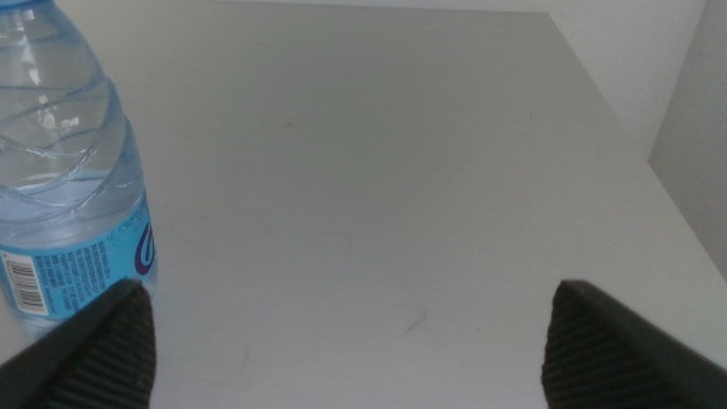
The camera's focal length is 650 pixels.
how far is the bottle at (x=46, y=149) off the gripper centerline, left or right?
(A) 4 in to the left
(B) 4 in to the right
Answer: (A) 4 in to the left
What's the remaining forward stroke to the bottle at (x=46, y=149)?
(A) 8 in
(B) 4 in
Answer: (B) 4 in
